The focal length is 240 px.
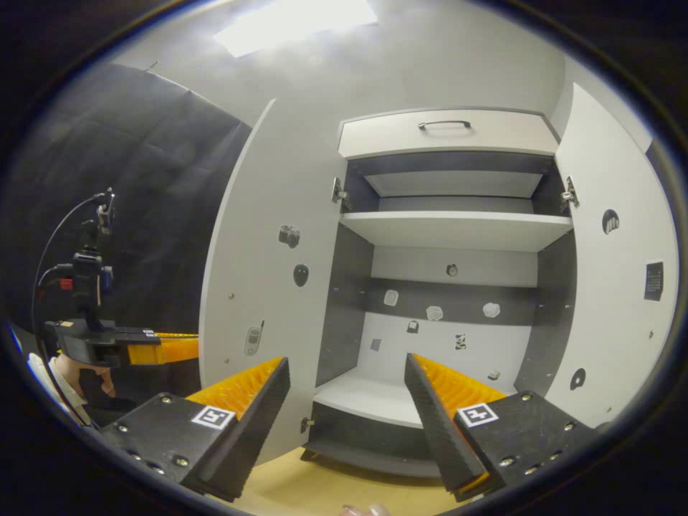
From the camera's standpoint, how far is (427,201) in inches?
25.16

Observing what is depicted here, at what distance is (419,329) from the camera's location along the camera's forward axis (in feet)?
1.90

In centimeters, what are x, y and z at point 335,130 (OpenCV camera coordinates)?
(-2.2, -34.2, 46.5)

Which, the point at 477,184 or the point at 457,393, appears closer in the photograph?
the point at 457,393

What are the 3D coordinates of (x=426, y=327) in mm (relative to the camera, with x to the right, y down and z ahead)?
(223, 212, 572)

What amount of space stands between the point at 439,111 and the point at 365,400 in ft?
2.40

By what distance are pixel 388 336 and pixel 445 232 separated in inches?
14.36

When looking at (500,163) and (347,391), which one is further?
(347,391)

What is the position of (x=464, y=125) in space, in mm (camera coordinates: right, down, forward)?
(227, -288, 323)

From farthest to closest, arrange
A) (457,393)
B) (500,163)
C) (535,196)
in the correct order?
(535,196) > (500,163) > (457,393)

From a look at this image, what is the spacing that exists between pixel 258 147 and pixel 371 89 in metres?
0.44

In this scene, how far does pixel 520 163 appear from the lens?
1.046ft

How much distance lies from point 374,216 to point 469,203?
0.34 meters

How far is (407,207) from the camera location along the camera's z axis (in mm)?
666

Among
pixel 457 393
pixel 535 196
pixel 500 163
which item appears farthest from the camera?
pixel 535 196

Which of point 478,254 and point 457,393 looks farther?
point 478,254

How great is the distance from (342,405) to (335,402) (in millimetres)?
18

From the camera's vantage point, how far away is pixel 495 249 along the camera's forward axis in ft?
1.68

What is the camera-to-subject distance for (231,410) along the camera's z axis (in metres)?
0.07

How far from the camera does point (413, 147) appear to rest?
0.37m

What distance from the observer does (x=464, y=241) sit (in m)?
0.49

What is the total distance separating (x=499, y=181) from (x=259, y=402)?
2.095 ft

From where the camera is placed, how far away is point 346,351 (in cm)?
56.3
